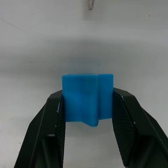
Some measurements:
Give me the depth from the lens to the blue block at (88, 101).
79 mm or so.
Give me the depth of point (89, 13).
96 mm or so.
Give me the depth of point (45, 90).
99 mm or so.
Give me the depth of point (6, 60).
92 mm or so.
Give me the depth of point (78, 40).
98 mm or so.
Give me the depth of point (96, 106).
79 mm or so.
